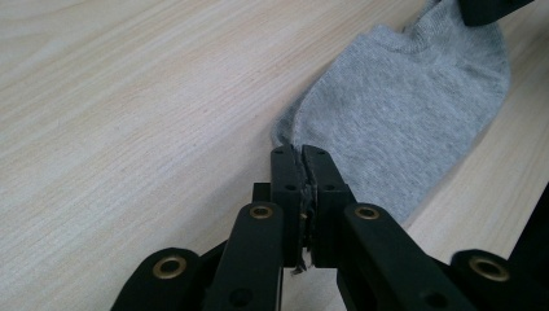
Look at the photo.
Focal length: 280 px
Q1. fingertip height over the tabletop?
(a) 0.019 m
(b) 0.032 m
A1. (a) 0.019 m

